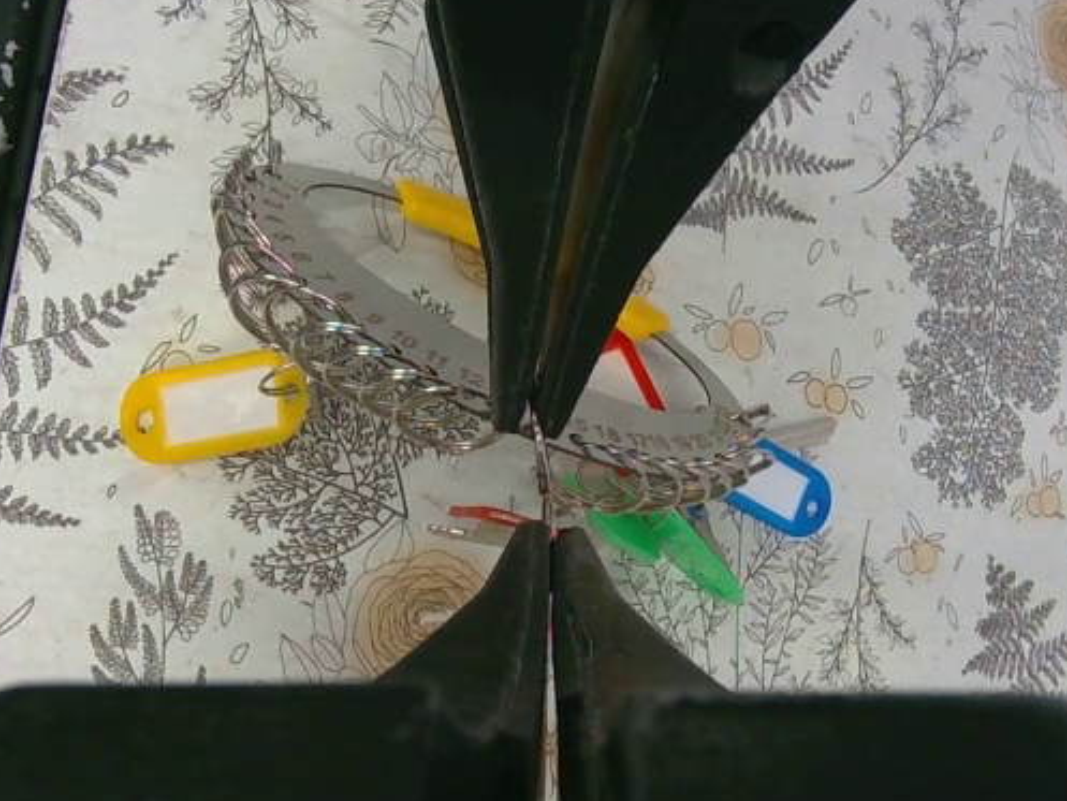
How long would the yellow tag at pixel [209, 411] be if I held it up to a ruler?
Approx. 42 mm
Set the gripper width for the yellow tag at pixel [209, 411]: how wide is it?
Approx. 21 mm
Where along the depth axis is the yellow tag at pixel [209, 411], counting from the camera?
Approx. 191 mm
